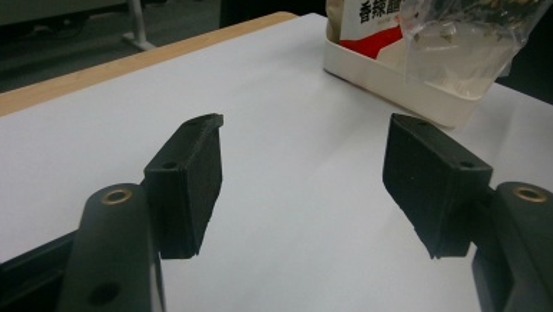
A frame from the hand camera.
Which is closest to the camera between pixel (129, 26) and the tray at (397, 80)?
Answer: tray at (397, 80)
Camera distance of pixel (420, 211), in millimeters? Digits only.
Answer: 90
How far back from the lens is pixel (313, 309), in millimeters? Digits only.
Answer: 213
Order pixel (388, 175) and pixel (139, 39) by distance to the camera: which is closest?
Answer: pixel (388, 175)
How far away from the viewer does pixel (413, 138) sit, in millimeters? Digits only.
Answer: 92
What's the camera depth reading for pixel (176, 46), in millimeters? Digits only.
Answer: 513
How far is it from the tray at (397, 80) over to pixel (139, 39), in millimeters? Digits only.
Answer: 1801
